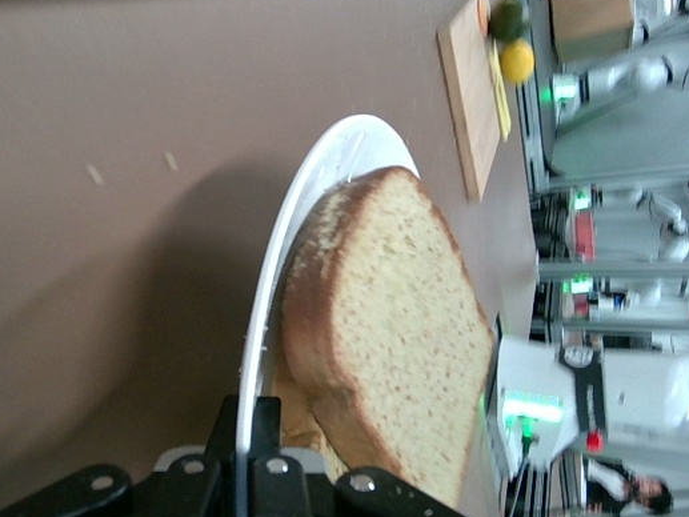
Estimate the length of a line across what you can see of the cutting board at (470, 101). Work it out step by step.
Physical size ~ 26.6 cm
Endpoints: (462, 9), (479, 200)
Size in pixels = sqrt((479 - 462)**2 + (200 - 9)**2) = 192 px
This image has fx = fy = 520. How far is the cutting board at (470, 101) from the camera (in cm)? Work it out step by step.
Distance = focal length * physical size / size in pixels = 520 * 26.6 / 192 = 72.0 cm
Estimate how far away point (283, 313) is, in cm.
16.9
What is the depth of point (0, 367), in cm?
16.1
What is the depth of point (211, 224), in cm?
24.9
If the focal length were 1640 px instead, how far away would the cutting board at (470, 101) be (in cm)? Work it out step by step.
Distance = focal length * physical size / size in pixels = 1640 * 26.6 / 192 = 227.2 cm
